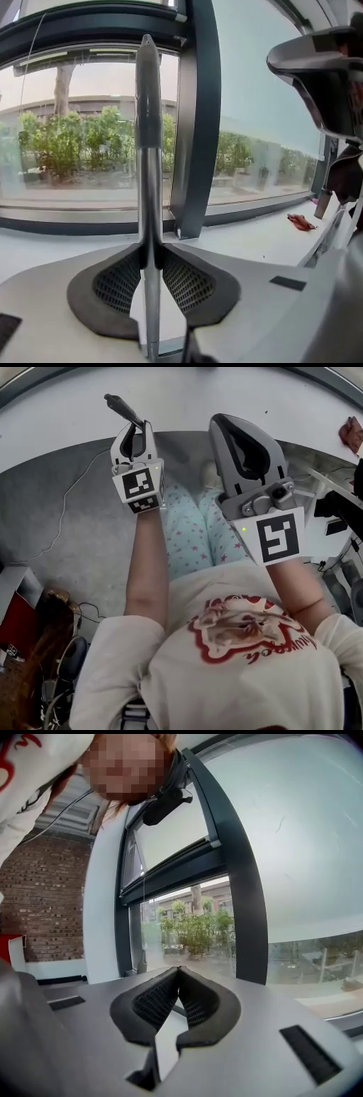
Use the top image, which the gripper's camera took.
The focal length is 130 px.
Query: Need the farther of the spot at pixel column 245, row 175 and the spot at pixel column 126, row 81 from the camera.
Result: spot at pixel column 245, row 175
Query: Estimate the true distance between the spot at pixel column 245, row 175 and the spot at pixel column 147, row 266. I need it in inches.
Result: 24.4
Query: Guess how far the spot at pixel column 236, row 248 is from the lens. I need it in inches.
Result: 14.6
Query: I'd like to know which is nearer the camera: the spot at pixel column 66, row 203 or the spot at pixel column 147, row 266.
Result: spot at pixel column 147, row 266
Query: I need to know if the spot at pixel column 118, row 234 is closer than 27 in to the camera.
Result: yes
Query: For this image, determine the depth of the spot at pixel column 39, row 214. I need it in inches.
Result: 9.4
